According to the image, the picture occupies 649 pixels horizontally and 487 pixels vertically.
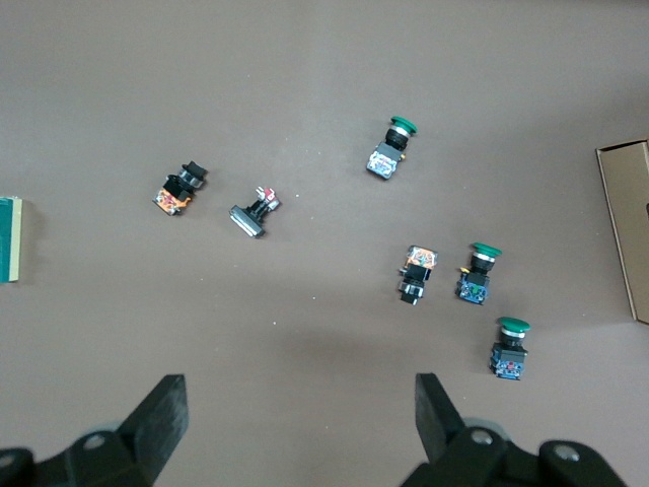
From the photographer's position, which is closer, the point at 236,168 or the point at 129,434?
the point at 129,434

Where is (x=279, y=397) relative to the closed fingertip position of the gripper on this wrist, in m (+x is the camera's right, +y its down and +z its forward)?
(-0.059, 0.161, 0.405)

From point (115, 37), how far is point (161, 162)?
188 millimetres

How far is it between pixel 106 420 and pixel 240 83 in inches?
21.03

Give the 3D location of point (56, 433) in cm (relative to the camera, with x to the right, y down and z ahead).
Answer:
(-41.1, 28.7, 59.1)

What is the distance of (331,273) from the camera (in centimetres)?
55.4

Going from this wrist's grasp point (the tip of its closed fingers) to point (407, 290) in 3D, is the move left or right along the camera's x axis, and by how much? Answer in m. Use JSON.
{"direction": "right", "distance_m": 0.119}

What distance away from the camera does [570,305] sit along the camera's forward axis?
54.1 cm

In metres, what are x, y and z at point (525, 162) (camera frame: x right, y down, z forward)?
(0.271, -0.112, 0.532)

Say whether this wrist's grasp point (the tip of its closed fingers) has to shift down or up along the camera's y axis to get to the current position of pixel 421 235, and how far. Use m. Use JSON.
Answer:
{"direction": "up", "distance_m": 0.073}

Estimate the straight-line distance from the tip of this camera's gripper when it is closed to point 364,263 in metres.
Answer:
0.39

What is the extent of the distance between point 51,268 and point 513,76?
0.71 m

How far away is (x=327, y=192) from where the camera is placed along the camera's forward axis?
0.55 m

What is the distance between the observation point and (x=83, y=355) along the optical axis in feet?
1.90

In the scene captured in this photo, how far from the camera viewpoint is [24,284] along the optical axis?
1.891 feet

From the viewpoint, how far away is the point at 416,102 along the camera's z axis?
53.4cm

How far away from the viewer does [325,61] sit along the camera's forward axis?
53.7 cm

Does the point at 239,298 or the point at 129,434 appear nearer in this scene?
the point at 129,434

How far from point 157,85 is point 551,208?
0.57 metres

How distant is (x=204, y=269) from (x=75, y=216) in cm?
20.4

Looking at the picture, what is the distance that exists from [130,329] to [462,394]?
19.33 inches

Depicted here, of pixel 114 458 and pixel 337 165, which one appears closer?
pixel 114 458

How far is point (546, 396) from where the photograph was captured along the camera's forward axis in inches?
21.65

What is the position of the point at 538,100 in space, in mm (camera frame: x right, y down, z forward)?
(287, -195, 526)

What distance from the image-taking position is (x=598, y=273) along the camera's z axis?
53.6cm
